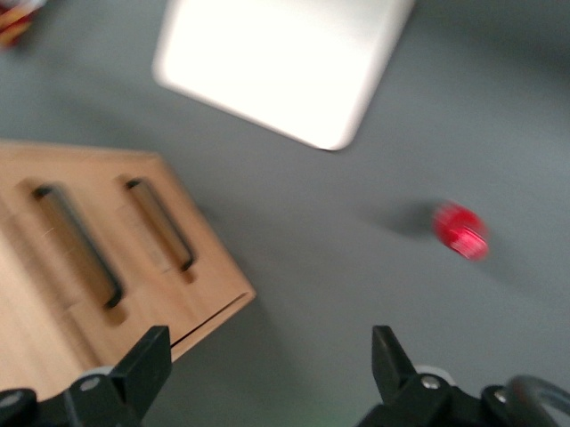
What's the camera depth reading for the spot at (182, 277)? Tell me briefly.
511 mm from the camera.
What's the camera depth reading for the spot at (383, 102)? Tell me briefly.
521 mm from the camera.
What's the camera depth reading for the spot at (519, 84)? Tell me briefly.
461 mm from the camera.
What's the camera depth reading for the spot at (346, 310)? Tell me briefly.
578 mm from the camera.
What's the camera depth reading for the spot at (121, 157)? Tell me briefly.
570 mm from the camera.
What's the camera depth reading for the spot at (294, 165)? Tell me briefly.
580 mm from the camera.
Find the depth of the spot at (366, 382). Tell me briefly.
581 mm.
